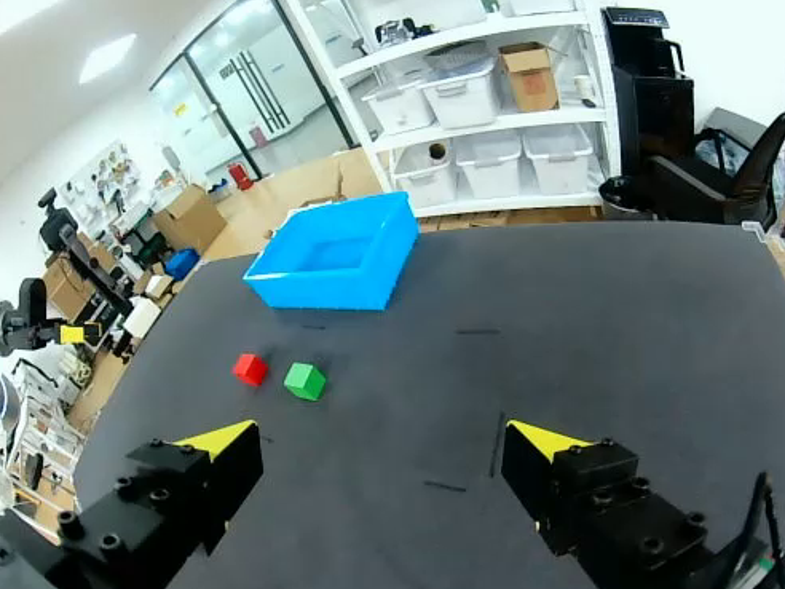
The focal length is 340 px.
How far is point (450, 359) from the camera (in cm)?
33.3
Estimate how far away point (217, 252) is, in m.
2.723
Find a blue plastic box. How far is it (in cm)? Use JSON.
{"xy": [339, 254], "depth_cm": 54.6}
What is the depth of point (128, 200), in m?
3.295
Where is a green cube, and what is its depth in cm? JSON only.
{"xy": [303, 382], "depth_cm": 34.7}
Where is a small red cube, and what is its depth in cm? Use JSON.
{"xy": [249, 367], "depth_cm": 40.2}
